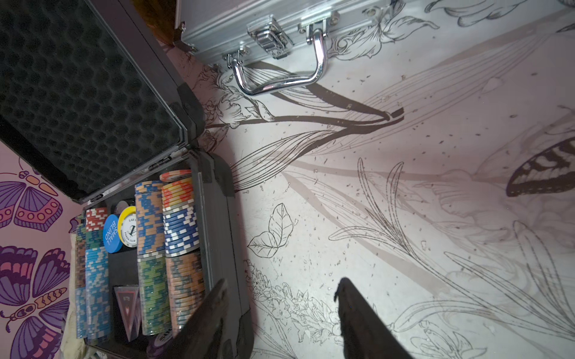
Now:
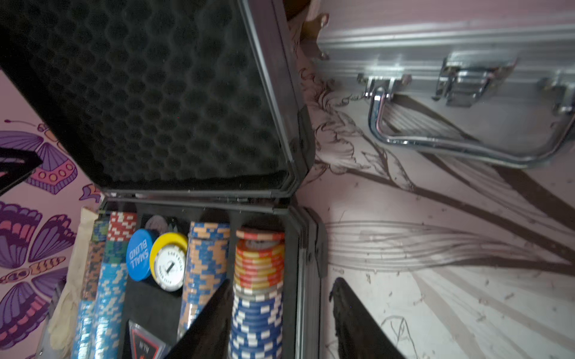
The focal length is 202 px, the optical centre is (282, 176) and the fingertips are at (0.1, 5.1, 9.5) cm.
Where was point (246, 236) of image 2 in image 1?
[163, 176]
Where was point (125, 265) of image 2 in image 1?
[104, 247]
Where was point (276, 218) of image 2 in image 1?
[185, 162]
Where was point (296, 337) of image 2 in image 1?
[203, 228]
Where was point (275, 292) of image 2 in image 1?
[187, 205]
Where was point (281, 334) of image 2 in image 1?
[197, 232]
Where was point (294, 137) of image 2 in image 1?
[175, 102]
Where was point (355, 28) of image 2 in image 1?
[198, 24]
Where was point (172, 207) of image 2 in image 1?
[127, 189]
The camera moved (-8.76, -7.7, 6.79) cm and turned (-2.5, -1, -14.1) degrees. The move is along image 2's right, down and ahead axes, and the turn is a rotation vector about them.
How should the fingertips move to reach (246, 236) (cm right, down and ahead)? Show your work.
In image 1: (163, 176)
Lens distortion: small
Corrected for the turn = (163, 176) rotated by (2.5, 1, 14.1) degrees = (172, 139)
Shift in y = 139 - 236 = -97 px
Pixels from centre = 139 - 176 = -37 px
Depth = (focal length * move down - pixels from centre * move ahead) / shift = (202 * (-7.7) - (-37) * 6.79) / (-97) = (-1555.4 - (-251.23)) / (-97) = -1304.17 / (-97) = 13.4 cm
Right of the camera ≈ -2.4 cm
Down from the camera ≈ 3.8 cm
From the fingertips = (right, down, depth) - fingertips = (-2.4, 3.8, 13.4) - (0.1, 5.1, 9.5) = (-2.5, -1.3, 3.9) cm
If I closed now, would that point be between the fingertips? no
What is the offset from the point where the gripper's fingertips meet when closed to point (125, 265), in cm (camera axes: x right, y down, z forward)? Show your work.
In image 1: (104, 247)
Lens distortion: small
Corrected for the turn = (104, 247) rotated by (2.5, 1, 14.1) degrees = (101, 193)
Shift in y = 193 - 265 = -72 px
Pixels from centre = 193 - 176 = 17 px
Depth = (focal length * move down - pixels from centre * move ahead) / shift = (202 * (-7.7) - 17 * 6.79) / (-72) = (-1555.4 - 115.43) / (-72) = -1670.83 / (-72) = 23.2 cm
Right of the camera ≈ -18.0 cm
Down from the camera ≈ 9.6 cm
From the fingertips = (right, down, depth) - fingertips = (-18.0, 9.6, 23.2) - (0.1, 5.1, 9.5) = (-18.1, 4.5, 13.7) cm
If I closed now, would that point be between the fingertips? no
